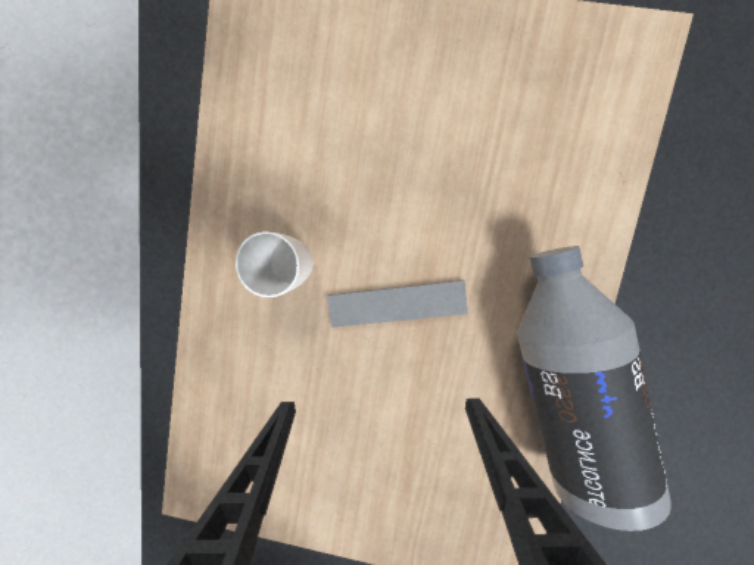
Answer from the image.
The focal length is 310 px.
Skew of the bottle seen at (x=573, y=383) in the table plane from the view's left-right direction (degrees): 75°
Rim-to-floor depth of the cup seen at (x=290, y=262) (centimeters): 4.5 centimeters
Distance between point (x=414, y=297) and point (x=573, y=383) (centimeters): 11.9 centimeters
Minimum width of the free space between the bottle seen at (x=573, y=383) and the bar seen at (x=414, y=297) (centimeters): 3.7 centimeters
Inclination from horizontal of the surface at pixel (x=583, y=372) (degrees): 22°
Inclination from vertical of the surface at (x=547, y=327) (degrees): 32°
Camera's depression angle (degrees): 82°
